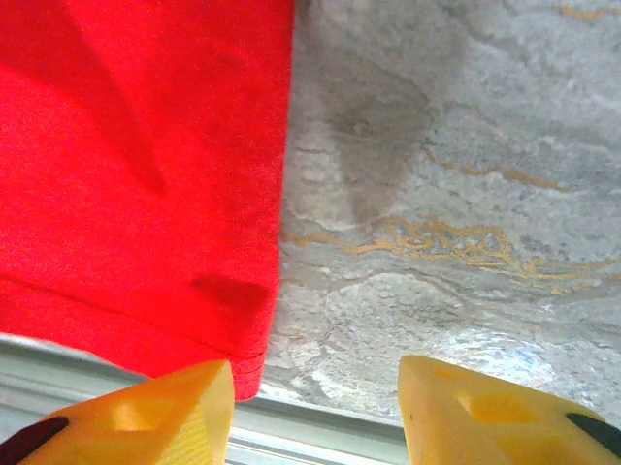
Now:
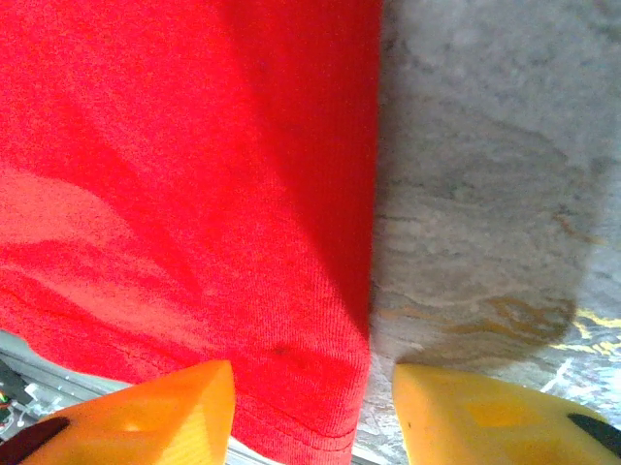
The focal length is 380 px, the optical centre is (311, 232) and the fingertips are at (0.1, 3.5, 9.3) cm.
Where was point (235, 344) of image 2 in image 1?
[156, 280]
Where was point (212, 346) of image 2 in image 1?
[133, 286]
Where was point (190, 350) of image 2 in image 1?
[110, 294]
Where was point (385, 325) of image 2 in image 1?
[299, 252]
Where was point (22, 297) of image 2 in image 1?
out of view
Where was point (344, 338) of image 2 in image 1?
[261, 266]
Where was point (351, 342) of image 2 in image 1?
[267, 269]
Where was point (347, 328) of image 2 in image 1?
[268, 255]
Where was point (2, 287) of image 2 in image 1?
out of view
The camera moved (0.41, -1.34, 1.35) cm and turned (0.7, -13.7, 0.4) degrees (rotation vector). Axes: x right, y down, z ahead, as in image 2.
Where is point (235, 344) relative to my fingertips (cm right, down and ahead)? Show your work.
In image 1: (156, 280)
Lens distortion: small
Corrected for the turn = (156, 280) rotated by (-0.7, 13.7, -0.4) degrees = (254, 282)
Disparity in y = 282 - 344 = -62 px
Pixels from centre = 282 - 232 = 50 px
Depth = (focal length * move down - pixels from centre * move ahead) / disparity = (380 * (-1.34) - 50 * 1.35) / (-62) = (-509.2 - 67.5) / (-62) = -576.7 / (-62) = 9.3 cm
Right of the camera = (x - centre x) * depth / focal length = (235 - 311) * 9.3 / 380 = -1.9 cm
Down from the camera = (y - centre y) * depth / focal length = (344 - 232) * 9.3 / 380 = 2.7 cm
Offset = (right, down, depth) - fingertips = (-1.9, 2.7, 9.3) - (0.1, 3.5, 9.3) = (-2.0, -0.8, 0.0) cm
Would closing now pinch that exact spot? yes
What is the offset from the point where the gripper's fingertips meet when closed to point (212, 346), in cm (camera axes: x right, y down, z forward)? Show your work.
In image 1: (133, 286)
Lens distortion: small
Corrected for the turn = (133, 286) rotated by (-0.7, 13.7, -0.4) degrees = (235, 287)
Disparity in y = 287 - 346 = -59 px
Pixels from centre = 287 - 232 = 55 px
Depth = (focal length * move down - pixels from centre * move ahead) / disparity = (380 * (-1.34) - 55 * 1.35) / (-59) = (-509.2 - 74.25) / (-59) = -583.45 / (-59) = 9.9 cm
Right of the camera = (x - centre x) * depth / focal length = (212 - 311) * 9.9 / 380 = -2.6 cm
Down from the camera = (y - centre y) * depth / focal length = (346 - 232) * 9.9 / 380 = 3.0 cm
Offset = (right, down, depth) - fingertips = (-2.6, 3.0, 9.9) - (0.1, 3.5, 9.3) = (-2.7, -0.5, 0.6) cm
Would closing now pinch that exact spot? maybe
